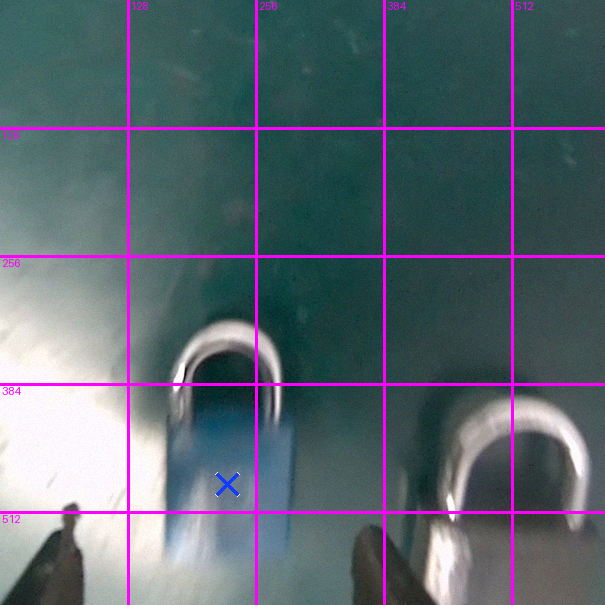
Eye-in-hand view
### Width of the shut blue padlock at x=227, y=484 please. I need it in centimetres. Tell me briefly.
The shut blue padlock at x=227, y=484: about 2.4 cm.

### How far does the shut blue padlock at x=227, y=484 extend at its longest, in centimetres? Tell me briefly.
around 4.4 cm

